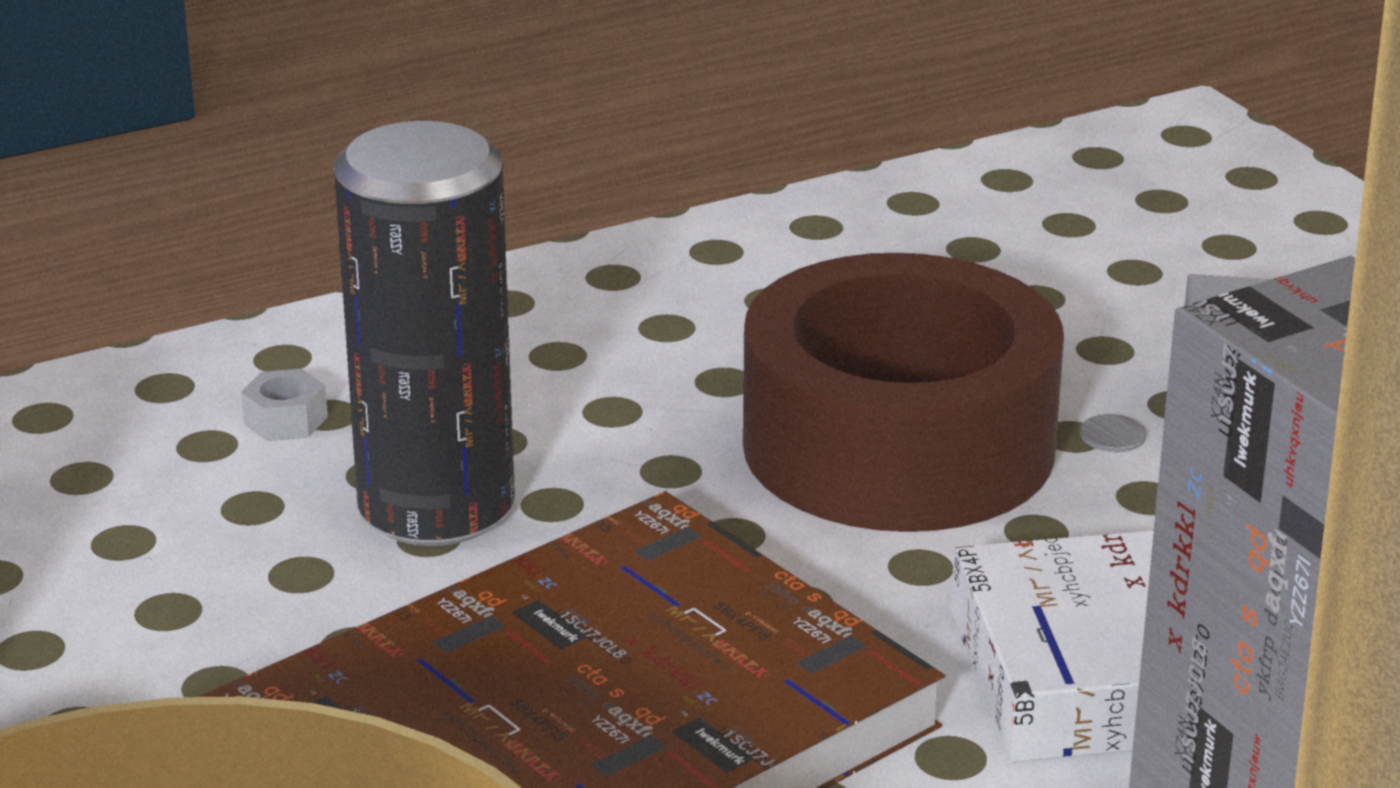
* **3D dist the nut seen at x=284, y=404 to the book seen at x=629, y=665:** 20 cm
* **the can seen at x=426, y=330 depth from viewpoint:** 92 cm
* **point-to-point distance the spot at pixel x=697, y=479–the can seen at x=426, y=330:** 13 cm
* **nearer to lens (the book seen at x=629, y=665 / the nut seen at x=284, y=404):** the book
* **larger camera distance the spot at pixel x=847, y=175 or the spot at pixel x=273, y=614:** the spot at pixel x=847, y=175
